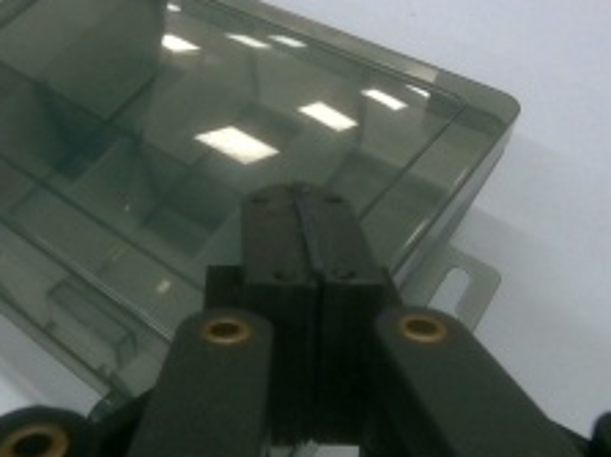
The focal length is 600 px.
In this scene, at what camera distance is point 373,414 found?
77mm

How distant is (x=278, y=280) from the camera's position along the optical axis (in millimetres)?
82

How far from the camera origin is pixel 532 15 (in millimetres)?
270

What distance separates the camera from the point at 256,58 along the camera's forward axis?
8.95 inches

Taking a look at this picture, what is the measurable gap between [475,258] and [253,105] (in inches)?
3.70

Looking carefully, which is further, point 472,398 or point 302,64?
point 302,64

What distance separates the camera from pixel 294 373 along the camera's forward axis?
0.082 m

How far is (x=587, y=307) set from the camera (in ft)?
0.654

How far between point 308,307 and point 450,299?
0.415 ft

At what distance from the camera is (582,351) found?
0.629 ft

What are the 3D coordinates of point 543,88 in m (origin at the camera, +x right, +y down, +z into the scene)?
(0.095, -0.057, 0.248)

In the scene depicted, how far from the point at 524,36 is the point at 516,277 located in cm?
11.8

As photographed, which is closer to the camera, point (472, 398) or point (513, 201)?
point (472, 398)

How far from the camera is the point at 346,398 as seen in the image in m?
0.084

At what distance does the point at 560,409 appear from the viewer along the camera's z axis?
0.183 metres

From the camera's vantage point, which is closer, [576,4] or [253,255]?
[253,255]

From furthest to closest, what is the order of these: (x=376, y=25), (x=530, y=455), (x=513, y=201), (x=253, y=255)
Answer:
(x=376, y=25), (x=513, y=201), (x=253, y=255), (x=530, y=455)

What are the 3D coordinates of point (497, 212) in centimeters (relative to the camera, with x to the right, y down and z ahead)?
(6.6, -0.6, 21.8)

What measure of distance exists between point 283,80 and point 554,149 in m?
0.105

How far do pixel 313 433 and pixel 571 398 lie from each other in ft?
0.413

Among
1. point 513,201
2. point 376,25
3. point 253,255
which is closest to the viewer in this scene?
point 253,255

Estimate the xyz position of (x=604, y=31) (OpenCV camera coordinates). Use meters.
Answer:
(0.127, -0.085, 0.265)
